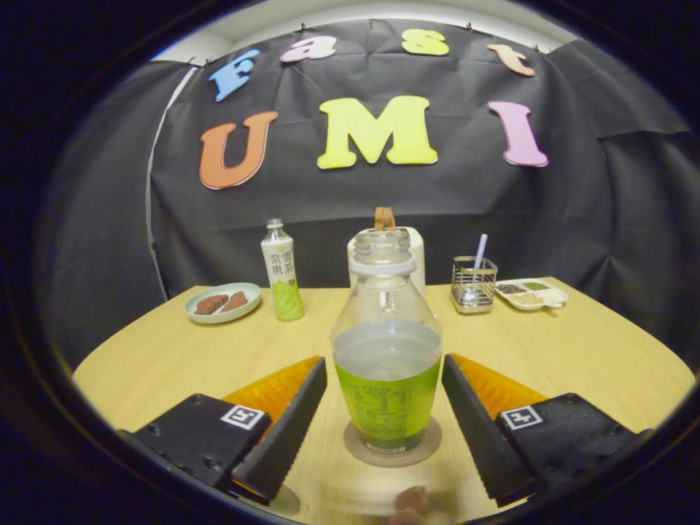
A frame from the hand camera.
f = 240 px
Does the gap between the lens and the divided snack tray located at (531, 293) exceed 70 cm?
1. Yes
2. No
2. No
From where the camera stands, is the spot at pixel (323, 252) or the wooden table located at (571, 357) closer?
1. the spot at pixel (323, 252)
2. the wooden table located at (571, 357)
2. the wooden table located at (571, 357)
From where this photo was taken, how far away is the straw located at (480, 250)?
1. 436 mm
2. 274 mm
1. 436 mm
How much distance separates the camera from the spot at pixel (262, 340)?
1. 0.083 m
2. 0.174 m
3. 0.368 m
3. 0.368 m
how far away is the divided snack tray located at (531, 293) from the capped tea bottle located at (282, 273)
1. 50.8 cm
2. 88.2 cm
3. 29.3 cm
1. 50.8 cm
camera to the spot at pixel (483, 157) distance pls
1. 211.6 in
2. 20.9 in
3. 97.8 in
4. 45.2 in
2. 20.9 in
